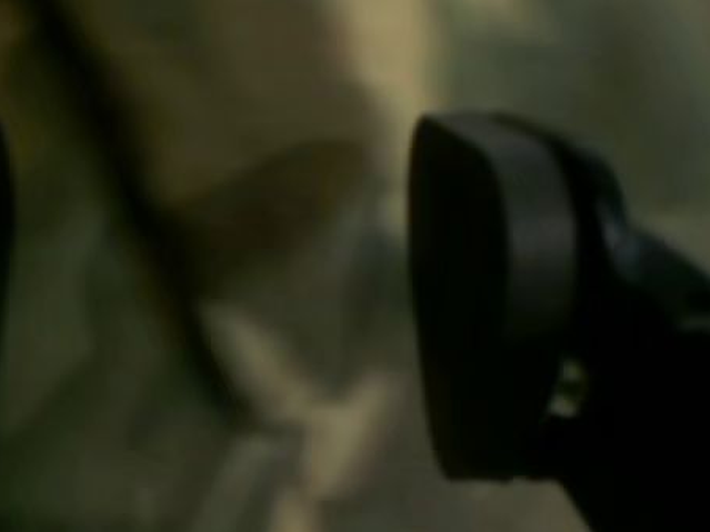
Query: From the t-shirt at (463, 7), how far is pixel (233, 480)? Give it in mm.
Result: Approximately 81 mm.
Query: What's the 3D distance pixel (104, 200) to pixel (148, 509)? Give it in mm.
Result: Approximately 46 mm.
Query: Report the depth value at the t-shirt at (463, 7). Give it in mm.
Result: Approximately 135 mm.
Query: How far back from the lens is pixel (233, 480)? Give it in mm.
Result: Approximately 128 mm.
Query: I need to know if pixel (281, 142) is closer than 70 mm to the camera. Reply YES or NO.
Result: NO.
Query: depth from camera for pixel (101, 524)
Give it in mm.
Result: Approximately 119 mm.
